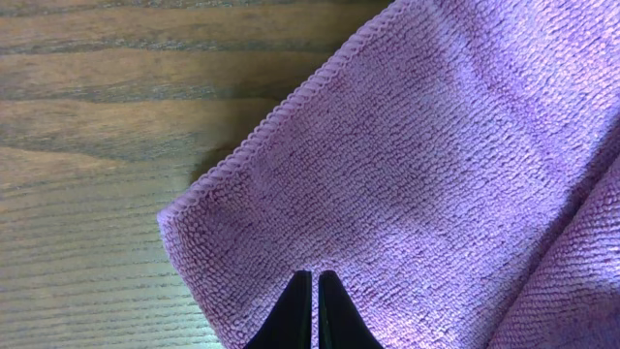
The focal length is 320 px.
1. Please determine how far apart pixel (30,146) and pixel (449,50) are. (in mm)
Roughly 141 mm.
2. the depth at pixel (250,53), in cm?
Roughly 10.2 cm.
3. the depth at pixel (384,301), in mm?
Roughly 107 mm.
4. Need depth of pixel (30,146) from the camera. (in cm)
Roughly 10.6 cm.
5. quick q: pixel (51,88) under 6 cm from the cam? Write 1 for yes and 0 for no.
0
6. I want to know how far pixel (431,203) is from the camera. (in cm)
Roughly 10.1 cm.
